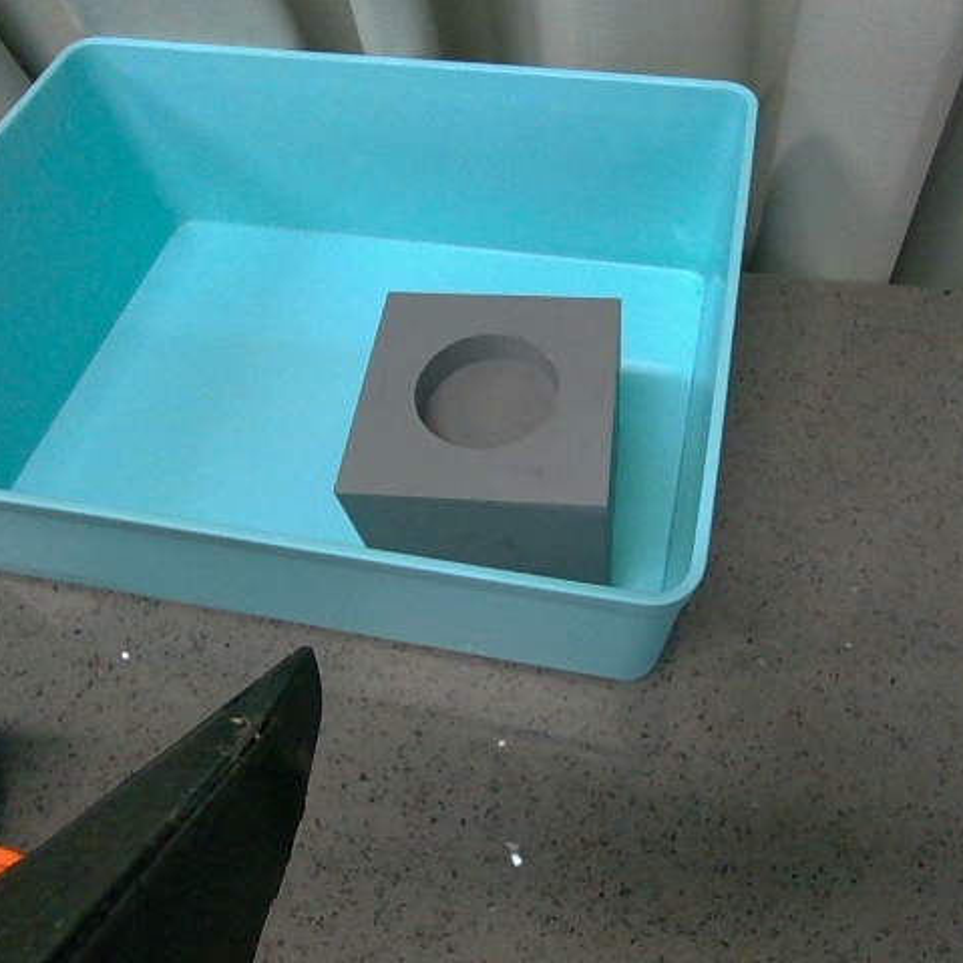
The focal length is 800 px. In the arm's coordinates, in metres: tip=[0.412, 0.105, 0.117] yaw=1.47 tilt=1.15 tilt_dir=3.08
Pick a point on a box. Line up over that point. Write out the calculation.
Box: at (171, 248)
Going straight down, the gripper lands at: (636, 911)
Offset right in the image ≈ -0.246 m
Offset up in the image ≈ 0.323 m
Image right, in the arm's axes = (cos(yaw), sin(yaw)) = (cos(1.47), sin(1.47)) = (0.101, 0.995)
Image up, in the arm's axes = (-sin(yaw), cos(yaw)) = (-0.995, 0.101)
Move = offset right * image right + offset up * image up = -0.246 * (0.101, 0.995) + 0.323 * (-0.995, 0.101) = (-0.346, -0.212) m
Goal = tip + move = (0.412, 0.105) + (-0.346, -0.212) = (0.066, -0.107) m
Distance to move = sqrt((-0.346)^2 + (-0.212)^2) = 0.406 m
Already lined up (within 0.02 m)? 0.406 >= 0.02, so no
